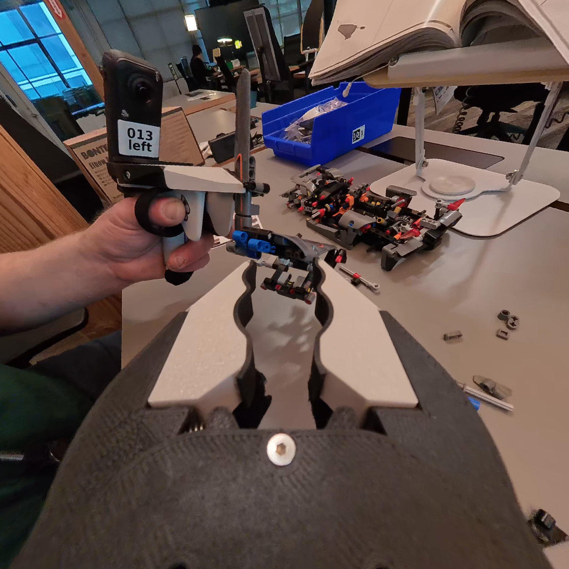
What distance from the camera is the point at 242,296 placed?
100 mm

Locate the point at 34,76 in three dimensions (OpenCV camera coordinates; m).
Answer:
(-4.349, -3.632, 4.159)

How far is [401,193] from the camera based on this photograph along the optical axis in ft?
1.099

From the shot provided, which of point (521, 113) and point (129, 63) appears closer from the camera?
point (129, 63)

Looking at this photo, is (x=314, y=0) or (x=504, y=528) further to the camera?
(x=314, y=0)

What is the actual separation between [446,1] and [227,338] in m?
0.404

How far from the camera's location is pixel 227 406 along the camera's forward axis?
0.070 m

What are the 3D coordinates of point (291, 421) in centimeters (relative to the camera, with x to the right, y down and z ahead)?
(0.6, 11.8, 20.6)

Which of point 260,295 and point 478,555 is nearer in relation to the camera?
point 478,555

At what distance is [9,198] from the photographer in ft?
1.574

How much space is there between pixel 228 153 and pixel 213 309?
0.741 m

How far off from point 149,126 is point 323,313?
0.263m

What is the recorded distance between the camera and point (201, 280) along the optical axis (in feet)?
1.184

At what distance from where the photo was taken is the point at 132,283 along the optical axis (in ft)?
0.924

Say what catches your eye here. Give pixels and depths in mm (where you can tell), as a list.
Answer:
- open instruction book [400, 33]: 276 mm
- small black module [289, 286]: 177 mm
- grey table [462, 277]: 274 mm
- blue bin [332, 129]: 521 mm
- book stand [460, 194]
- brown carton [92, 154]: 555 mm

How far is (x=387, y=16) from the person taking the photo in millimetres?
303

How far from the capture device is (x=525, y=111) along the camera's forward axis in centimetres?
210.7

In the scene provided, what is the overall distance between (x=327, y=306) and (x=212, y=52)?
6.465 m
